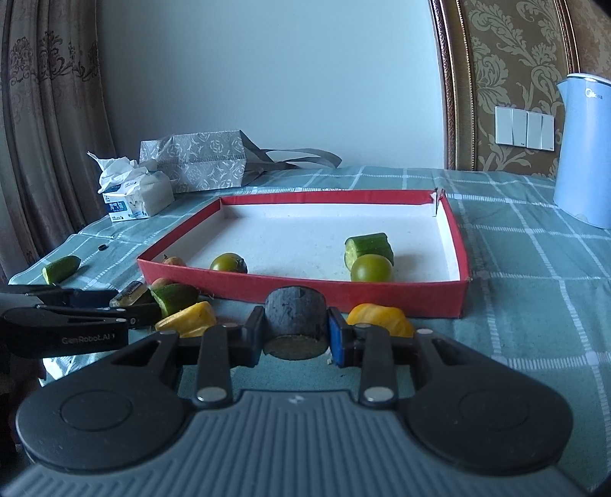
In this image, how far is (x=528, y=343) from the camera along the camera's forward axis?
0.142m

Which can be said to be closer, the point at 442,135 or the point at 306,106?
the point at 442,135

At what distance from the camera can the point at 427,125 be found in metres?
0.611

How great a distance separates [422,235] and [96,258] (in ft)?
1.507

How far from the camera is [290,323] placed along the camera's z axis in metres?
0.116

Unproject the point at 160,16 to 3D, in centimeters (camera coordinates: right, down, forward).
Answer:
(-48.1, -81.3, 69.0)

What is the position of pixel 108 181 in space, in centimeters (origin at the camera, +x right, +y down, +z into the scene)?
(-39.2, -13.0, 49.7)

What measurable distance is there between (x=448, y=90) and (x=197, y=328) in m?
0.637

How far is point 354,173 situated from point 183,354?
517mm

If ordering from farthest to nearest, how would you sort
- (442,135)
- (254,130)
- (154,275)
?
(254,130) > (442,135) > (154,275)

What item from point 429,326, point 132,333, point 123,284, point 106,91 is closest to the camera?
point 429,326

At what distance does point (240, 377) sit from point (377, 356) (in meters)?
0.126

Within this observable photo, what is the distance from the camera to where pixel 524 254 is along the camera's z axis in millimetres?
232

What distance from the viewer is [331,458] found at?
3.9cm

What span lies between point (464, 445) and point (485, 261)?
256 millimetres

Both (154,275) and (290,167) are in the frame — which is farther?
(290,167)

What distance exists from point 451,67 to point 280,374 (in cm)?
65.0

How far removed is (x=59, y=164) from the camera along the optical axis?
2.396 feet

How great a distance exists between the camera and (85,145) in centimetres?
81.6

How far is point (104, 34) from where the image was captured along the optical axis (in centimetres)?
77.1

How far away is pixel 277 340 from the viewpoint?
115 mm

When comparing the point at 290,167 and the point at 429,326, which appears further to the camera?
the point at 290,167

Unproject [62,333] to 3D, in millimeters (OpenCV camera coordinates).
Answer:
(-134, 52, 117)
